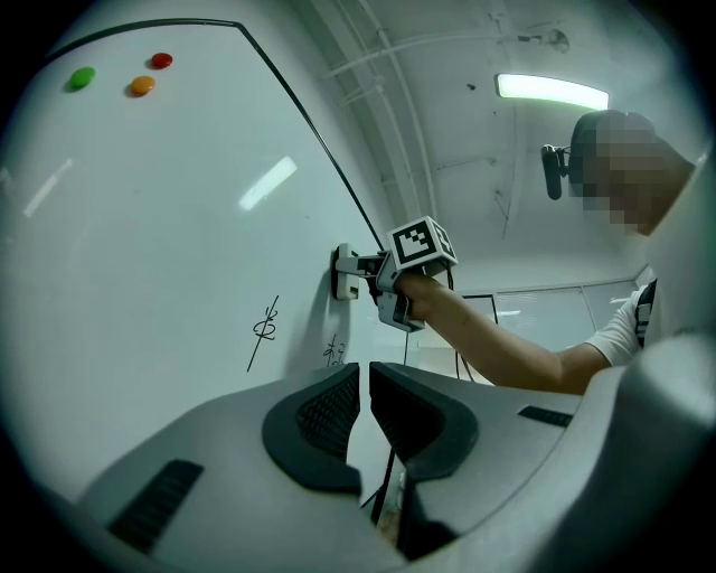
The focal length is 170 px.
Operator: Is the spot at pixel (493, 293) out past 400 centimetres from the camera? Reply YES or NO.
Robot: NO
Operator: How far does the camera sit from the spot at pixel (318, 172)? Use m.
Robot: 0.308
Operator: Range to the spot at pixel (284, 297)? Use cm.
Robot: 22.6
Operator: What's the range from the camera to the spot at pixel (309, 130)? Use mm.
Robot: 283
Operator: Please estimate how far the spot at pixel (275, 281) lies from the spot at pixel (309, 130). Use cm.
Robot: 33.8
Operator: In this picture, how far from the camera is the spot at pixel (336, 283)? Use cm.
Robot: 33.7
